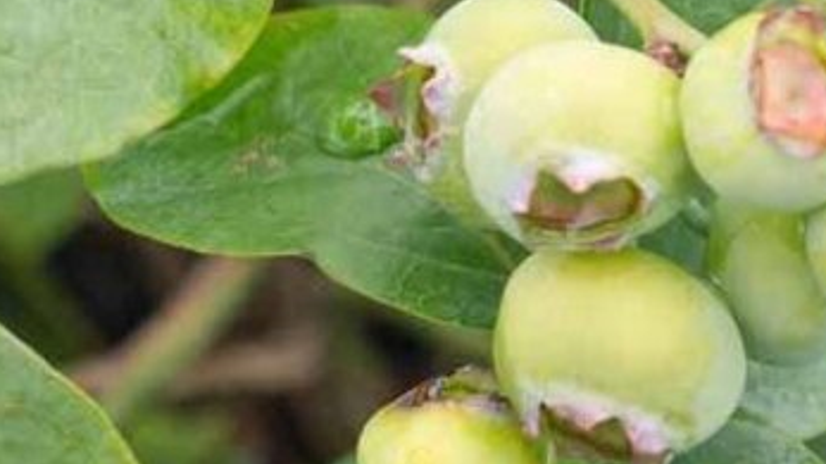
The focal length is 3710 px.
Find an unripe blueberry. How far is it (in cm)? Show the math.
Position in the image: (617, 355)
Edge pixels: (501, 308), (739, 400)
Span in the image = sqrt((739 - 501)^2 + (400 - 308)^2) = 255 px
Actual span ≈ 1.3 cm
Distance from the camera = focal length * actual span / span in the image = 3710 * 1.3 / 255 = 18.9 cm
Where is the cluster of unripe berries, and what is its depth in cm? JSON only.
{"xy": [620, 158], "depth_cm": 18.6}
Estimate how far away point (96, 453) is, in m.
0.203
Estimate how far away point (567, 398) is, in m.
0.192
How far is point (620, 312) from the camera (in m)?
0.190
